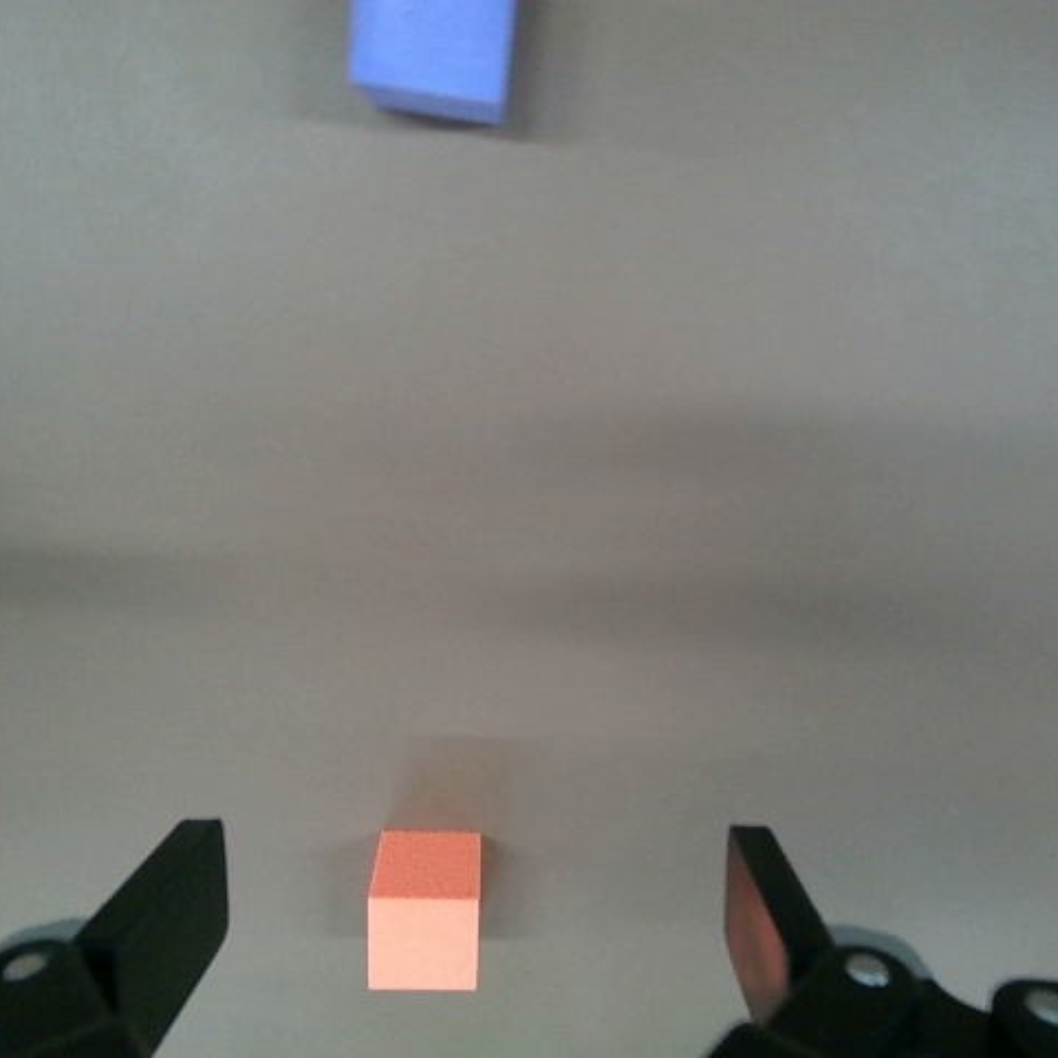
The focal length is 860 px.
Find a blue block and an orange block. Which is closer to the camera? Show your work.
Blue block: pixel (426, 56), depth ≈ 32.9 cm
Orange block: pixel (426, 887), depth ≈ 46.5 cm
Compare the depths: 32.9 < 46.5
Answer: blue block
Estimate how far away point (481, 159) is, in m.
0.40
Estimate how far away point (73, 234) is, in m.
0.40
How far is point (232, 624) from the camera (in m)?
0.46
